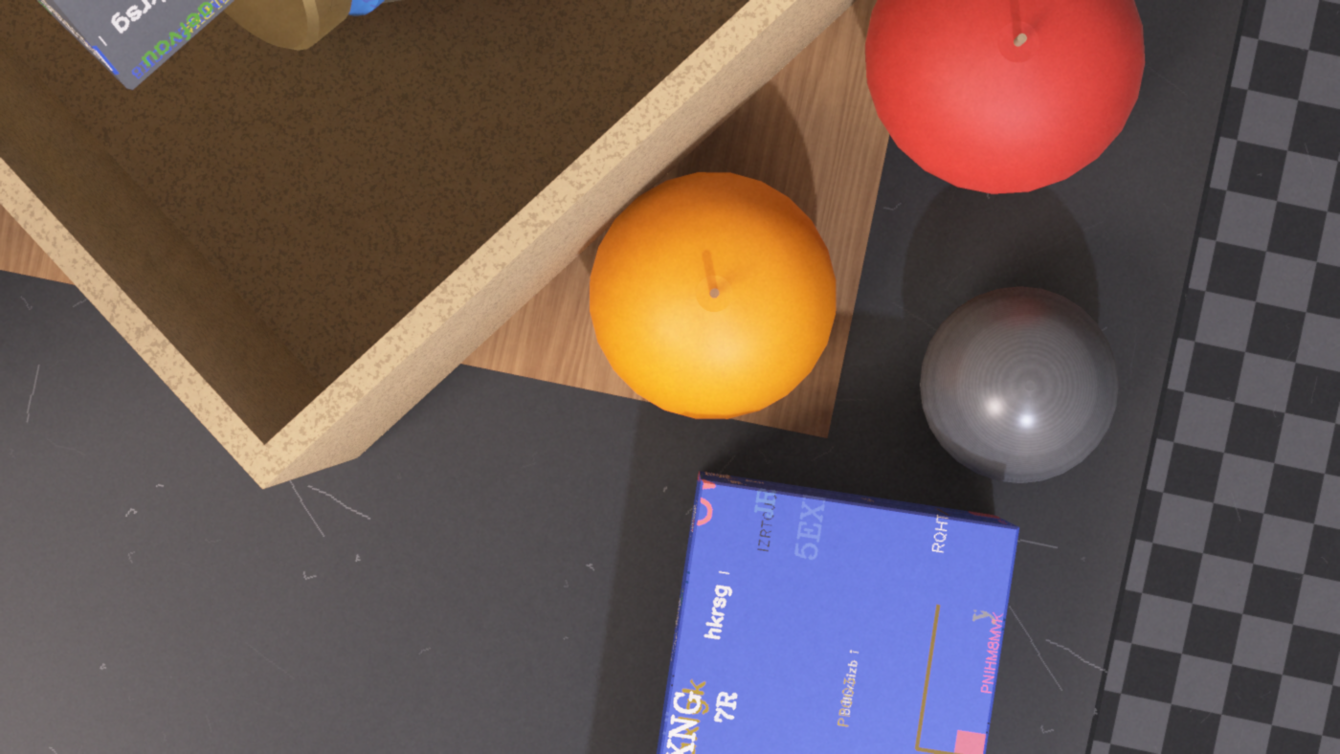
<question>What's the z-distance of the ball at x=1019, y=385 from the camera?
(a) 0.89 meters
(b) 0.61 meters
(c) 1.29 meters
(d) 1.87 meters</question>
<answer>a</answer>
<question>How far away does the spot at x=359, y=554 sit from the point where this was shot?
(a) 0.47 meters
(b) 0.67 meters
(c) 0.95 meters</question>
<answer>c</answer>
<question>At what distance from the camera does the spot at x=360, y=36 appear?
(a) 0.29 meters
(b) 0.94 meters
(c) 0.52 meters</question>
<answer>b</answer>
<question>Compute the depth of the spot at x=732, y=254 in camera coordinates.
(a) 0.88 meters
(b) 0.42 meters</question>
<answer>a</answer>
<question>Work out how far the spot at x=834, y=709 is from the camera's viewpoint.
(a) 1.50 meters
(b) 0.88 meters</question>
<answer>b</answer>
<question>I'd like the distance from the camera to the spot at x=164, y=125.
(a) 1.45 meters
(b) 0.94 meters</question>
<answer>b</answer>
